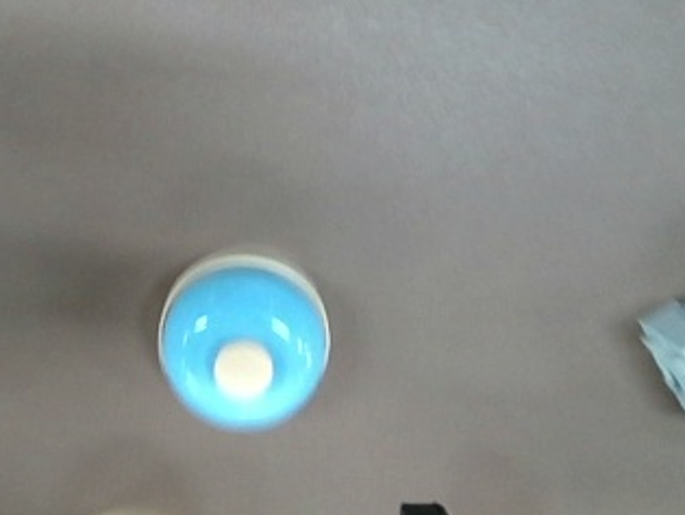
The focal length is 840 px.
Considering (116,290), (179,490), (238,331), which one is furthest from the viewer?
(179,490)

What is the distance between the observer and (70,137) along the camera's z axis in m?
0.29

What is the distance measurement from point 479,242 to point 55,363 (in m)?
0.17

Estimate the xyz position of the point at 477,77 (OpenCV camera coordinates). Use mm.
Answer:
(47, -64, 305)

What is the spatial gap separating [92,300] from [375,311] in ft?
0.35

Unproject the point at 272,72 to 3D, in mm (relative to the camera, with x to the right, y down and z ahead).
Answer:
(-25, -66, 297)

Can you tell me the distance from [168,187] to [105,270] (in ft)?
0.13

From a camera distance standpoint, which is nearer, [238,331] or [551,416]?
[238,331]

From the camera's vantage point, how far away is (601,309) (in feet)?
1.08

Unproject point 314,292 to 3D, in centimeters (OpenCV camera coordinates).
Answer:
(-1.1, 1.3, 31.3)

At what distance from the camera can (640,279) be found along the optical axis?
0.33 meters

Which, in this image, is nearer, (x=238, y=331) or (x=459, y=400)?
(x=238, y=331)

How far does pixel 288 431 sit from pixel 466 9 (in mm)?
169

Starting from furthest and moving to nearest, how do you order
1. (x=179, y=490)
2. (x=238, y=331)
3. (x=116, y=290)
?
1. (x=179, y=490)
2. (x=116, y=290)
3. (x=238, y=331)

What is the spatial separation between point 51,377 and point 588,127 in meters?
0.22

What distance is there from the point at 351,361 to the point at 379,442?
0.113ft

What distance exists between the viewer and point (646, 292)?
33.0 centimetres

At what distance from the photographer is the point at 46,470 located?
0.32 metres

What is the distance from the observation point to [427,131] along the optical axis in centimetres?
30.8

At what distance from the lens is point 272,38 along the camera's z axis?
0.29 metres

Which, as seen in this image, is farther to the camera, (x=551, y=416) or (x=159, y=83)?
(x=551, y=416)

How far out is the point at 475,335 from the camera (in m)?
0.33

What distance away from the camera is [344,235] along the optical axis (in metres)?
0.31
